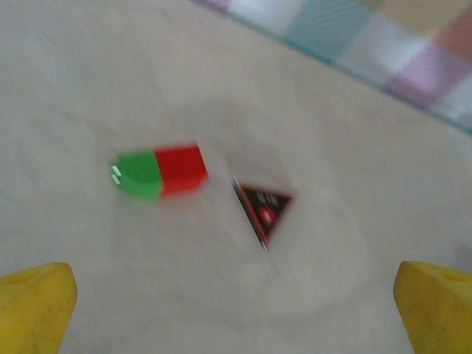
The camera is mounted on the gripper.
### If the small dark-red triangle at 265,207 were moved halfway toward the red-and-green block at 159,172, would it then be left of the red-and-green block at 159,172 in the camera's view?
No.

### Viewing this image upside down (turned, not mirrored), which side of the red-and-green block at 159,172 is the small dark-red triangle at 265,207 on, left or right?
Left.

